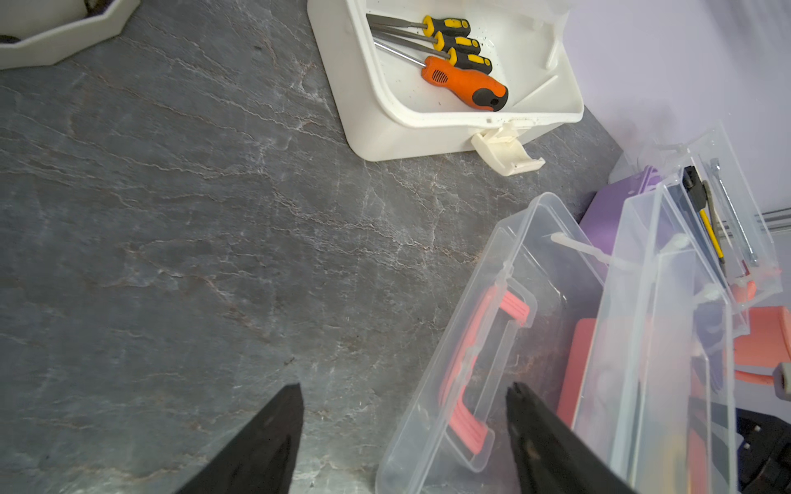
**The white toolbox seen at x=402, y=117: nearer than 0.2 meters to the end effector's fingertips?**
Yes.

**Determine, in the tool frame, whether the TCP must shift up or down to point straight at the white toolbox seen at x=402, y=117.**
Up.

